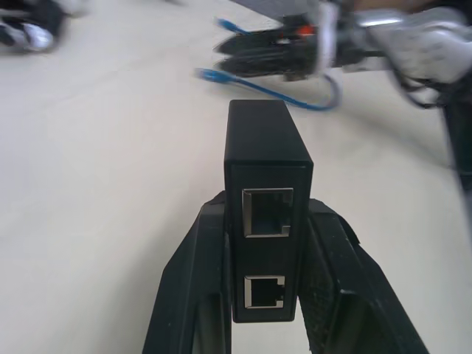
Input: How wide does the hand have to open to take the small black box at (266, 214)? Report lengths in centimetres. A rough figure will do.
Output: 2 centimetres
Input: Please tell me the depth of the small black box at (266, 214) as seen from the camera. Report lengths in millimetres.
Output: That's 71 millimetres.
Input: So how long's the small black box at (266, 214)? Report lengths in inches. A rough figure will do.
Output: Probably 3 inches.
